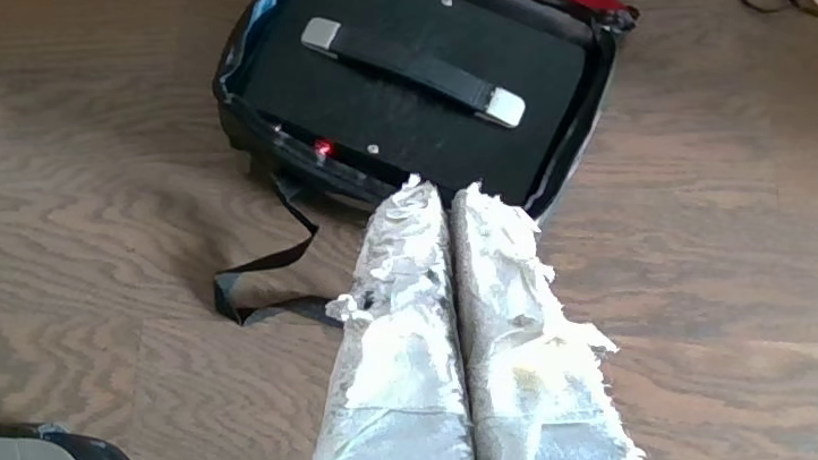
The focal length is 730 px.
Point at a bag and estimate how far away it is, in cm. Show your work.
Location: (417, 61)
Edges: (220, 62), (544, 215)
Span in the image = sqrt((544 - 220)**2 + (215 - 62)**2) = 358 px
Physical span ~ 28.8 cm
Depth = focal length * physical span / span in the image = 730 * 28.8 / 358 = 58.7 cm
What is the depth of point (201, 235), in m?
0.734
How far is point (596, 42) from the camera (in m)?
0.603
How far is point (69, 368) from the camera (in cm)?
70.8
